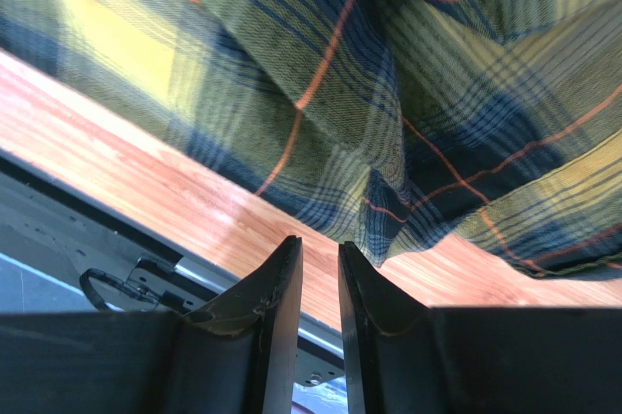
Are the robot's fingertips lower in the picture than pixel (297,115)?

Yes.

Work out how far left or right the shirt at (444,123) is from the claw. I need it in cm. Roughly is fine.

5 cm right.

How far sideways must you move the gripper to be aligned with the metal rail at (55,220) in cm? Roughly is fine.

20 cm left.

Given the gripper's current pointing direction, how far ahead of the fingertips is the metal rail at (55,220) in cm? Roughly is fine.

8 cm.

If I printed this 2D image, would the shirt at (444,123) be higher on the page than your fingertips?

Yes.

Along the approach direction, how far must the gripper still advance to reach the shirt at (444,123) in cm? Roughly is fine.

5 cm.

